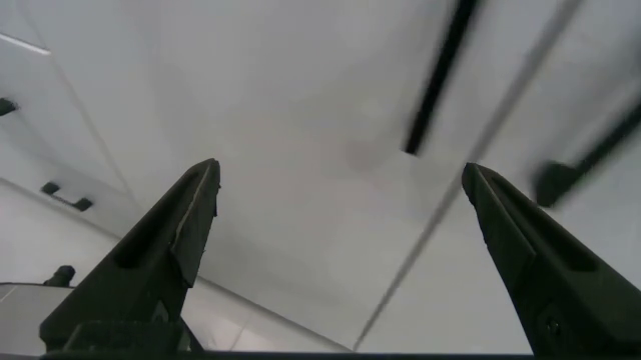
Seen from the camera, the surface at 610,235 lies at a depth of 222 millimeters.
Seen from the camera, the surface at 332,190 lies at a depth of 315 millimeters.
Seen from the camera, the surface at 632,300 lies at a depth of 68 millimeters.
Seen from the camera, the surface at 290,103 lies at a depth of 259 millimeters.
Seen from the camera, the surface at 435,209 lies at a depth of 275 millimeters.
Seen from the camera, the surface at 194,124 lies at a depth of 333 millimeters.
